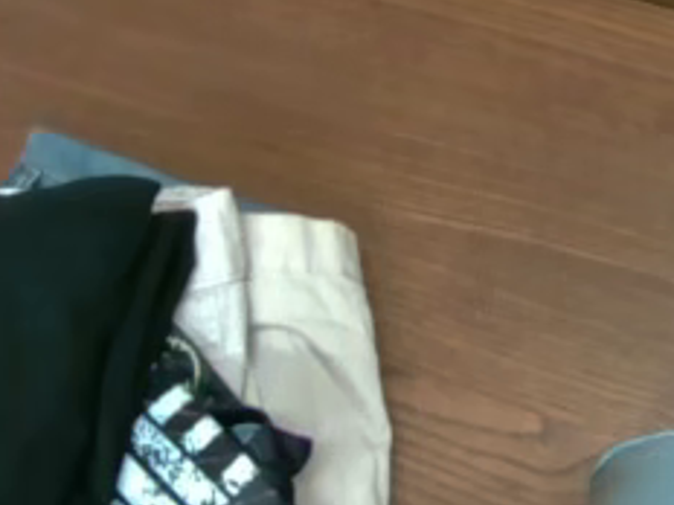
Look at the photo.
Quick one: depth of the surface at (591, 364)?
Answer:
46.1 centimeters.
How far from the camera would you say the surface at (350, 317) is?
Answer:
45.8 centimeters.
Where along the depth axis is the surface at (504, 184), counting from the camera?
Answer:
51.6 centimeters.
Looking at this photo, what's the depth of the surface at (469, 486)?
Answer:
45.5 centimeters.
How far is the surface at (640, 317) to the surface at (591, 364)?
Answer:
3.6 centimeters.
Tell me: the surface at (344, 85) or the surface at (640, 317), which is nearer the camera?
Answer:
The surface at (640, 317).
